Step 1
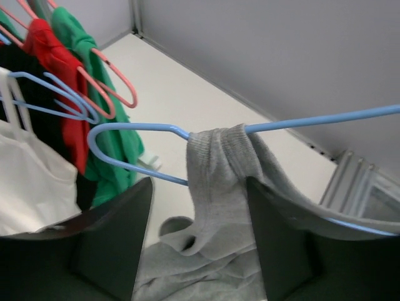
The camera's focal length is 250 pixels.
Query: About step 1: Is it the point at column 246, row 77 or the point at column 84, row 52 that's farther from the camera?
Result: The more distant is the point at column 246, row 77.
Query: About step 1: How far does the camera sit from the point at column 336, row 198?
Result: The depth is 573mm.
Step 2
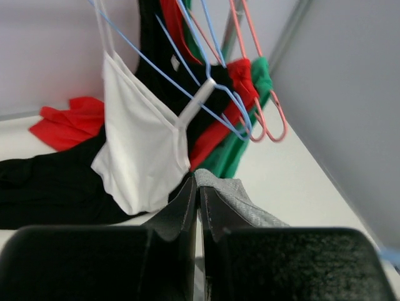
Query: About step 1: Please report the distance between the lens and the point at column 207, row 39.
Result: Roughly 673mm.
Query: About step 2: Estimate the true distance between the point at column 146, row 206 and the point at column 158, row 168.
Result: Just about 104mm.
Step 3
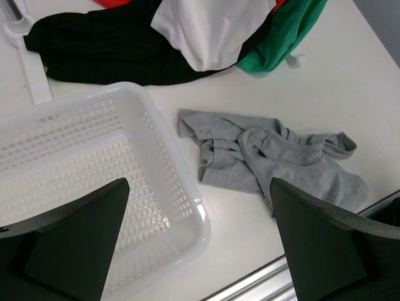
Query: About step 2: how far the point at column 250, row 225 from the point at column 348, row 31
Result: I'd say 718mm.
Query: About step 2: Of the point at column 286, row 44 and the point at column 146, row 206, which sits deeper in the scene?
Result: The point at column 286, row 44 lies farther out.
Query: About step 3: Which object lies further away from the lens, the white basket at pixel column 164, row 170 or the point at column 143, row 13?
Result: My answer is the point at column 143, row 13.
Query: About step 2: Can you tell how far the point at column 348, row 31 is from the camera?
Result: It's roughly 608mm from the lens.
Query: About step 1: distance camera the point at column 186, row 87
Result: It's roughly 679mm from the lens.
